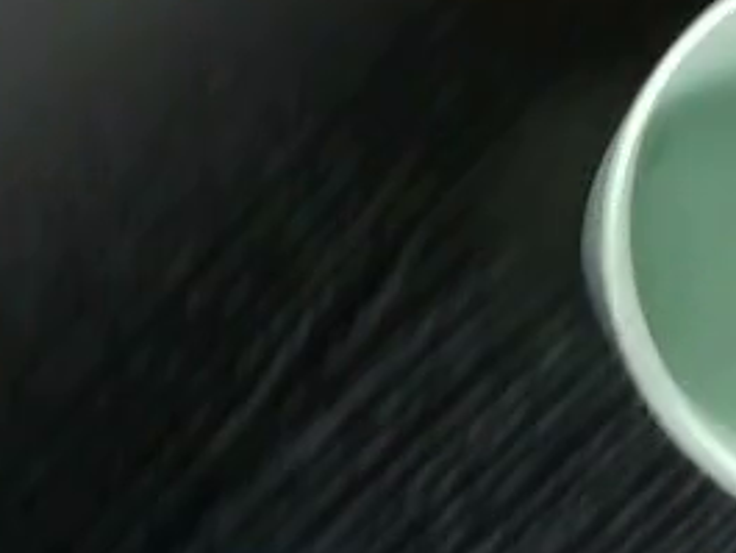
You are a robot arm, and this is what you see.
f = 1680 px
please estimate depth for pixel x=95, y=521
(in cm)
30.5 cm.
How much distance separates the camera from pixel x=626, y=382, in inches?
It's about 12.1 in away.
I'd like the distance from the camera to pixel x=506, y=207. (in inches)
Looks like 12.2 in.
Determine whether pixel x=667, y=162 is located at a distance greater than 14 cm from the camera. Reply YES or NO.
YES.
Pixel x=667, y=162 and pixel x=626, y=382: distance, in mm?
They're about 41 mm apart.
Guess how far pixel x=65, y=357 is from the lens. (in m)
Approximately 0.306 m.
